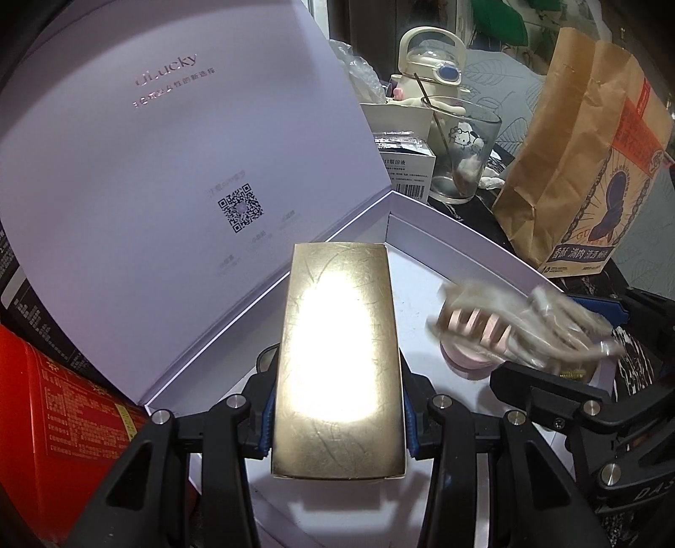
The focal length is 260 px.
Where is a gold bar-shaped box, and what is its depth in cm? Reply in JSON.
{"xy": [338, 413], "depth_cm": 7.9}
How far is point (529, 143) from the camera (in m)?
0.156
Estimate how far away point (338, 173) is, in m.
0.151
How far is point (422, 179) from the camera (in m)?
0.218
